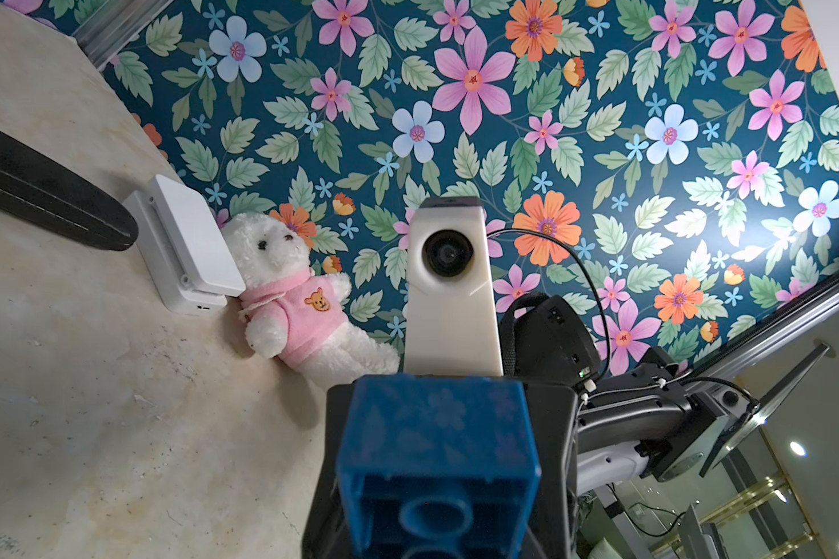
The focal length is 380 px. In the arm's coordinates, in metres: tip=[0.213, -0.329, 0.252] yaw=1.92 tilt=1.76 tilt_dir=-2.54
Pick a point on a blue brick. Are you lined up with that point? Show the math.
Blue brick: at (408, 521)
Going straight down, the gripper lands: below the image
Offset right in the image ~ -0.020 m
Offset up in the image ~ -0.028 m (measured in the arm's xy plane; from this camera angle, the point appears above the landing spot)
Image right, in the arm's axes = (cos(yaw), sin(yaw)) = (cos(1.92), sin(1.92)) = (-0.342, 0.940)
Image up, in the arm's axes = (-sin(yaw), cos(yaw)) = (-0.940, -0.342)
Move = offset right * image right + offset up * image up = -0.020 * (-0.342, 0.940) + (-0.028) * (-0.940, -0.342) = (0.033, -0.009) m
New position = tip + move = (0.213, -0.329) + (0.033, -0.009) = (0.246, -0.338) m
Distance to move = sqrt(0.033**2 + (-0.009)**2) = 0.034 m
Lined up (within 0.02 m)? 0.034 >= 0.02, so no
